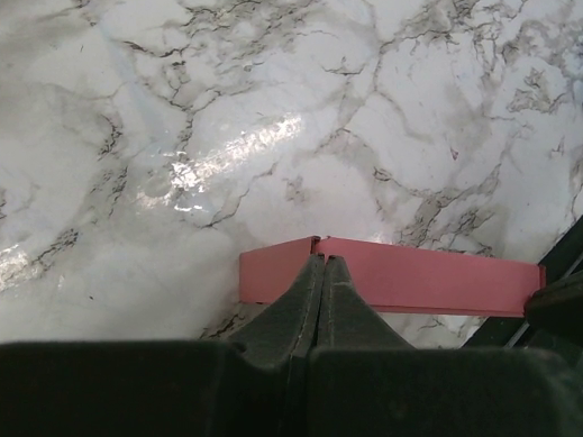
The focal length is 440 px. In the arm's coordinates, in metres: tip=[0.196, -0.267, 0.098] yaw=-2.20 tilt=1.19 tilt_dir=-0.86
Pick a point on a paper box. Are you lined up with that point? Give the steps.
Paper box: pixel (433, 279)
Going straight down, the gripper lands at: (270, 279)
Error right in the picture ≈ 0.049 m
Error up in the picture ≈ -0.001 m
Picture right, in the arm's axes = (cos(yaw), sin(yaw)) = (cos(-2.20), sin(-2.20)) = (-0.589, -0.808)
Picture up, in the arm's axes = (-sin(yaw), cos(yaw)) = (0.808, -0.589)
Move = error right * picture right + error up * picture up = 0.049 * (-0.589, -0.808) + (-0.001) * (0.808, -0.589) = (-0.030, -0.039) m
Target = tip + move = (0.196, -0.267) + (-0.030, -0.039) = (0.166, -0.306) m
Length of the move = sqrt((-0.030)^2 + (-0.039)^2) = 0.049 m
Lined up (within 0.02 m)? 0.049 >= 0.02, so no
